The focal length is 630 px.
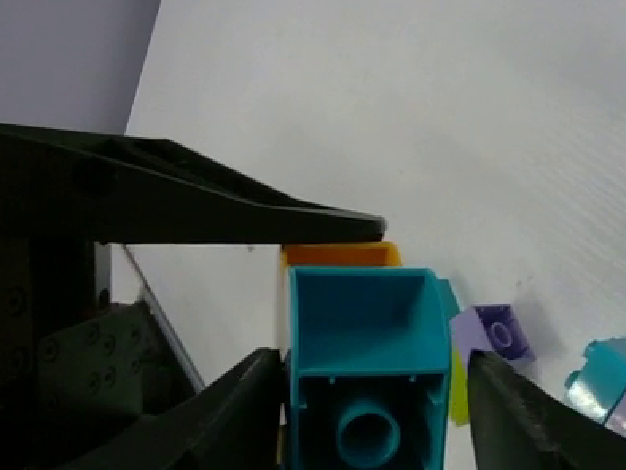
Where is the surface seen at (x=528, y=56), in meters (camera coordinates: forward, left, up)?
(0.310, -0.108, 0.089)

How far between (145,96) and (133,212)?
55.9 cm

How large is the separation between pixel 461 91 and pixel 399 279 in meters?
0.236

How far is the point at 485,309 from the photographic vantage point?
29.6 cm

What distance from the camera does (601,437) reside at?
8.4cm

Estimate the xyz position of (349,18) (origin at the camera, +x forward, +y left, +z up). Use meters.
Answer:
(0.421, -0.025, 0.142)

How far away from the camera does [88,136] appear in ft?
0.497

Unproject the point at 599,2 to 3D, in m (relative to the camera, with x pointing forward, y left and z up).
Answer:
(0.281, -0.131, 0.107)

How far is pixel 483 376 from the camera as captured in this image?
0.119 metres

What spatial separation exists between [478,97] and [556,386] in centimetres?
15.5

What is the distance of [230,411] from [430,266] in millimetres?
265

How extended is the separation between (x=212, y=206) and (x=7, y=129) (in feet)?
0.148

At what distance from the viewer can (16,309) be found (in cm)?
15.4

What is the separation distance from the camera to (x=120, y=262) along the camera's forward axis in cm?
70.5

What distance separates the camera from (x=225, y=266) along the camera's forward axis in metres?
0.533

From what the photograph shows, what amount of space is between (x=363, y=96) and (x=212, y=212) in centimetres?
27.2

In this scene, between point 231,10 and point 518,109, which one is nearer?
point 518,109

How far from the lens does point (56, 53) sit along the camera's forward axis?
0.677 m

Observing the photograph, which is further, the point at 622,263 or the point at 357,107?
the point at 357,107

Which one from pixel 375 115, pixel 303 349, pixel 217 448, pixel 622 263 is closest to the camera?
pixel 217 448

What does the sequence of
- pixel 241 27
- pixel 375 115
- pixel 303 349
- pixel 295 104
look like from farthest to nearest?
pixel 241 27 → pixel 295 104 → pixel 375 115 → pixel 303 349

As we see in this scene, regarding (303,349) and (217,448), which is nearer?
(217,448)

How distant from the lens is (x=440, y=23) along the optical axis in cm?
35.7
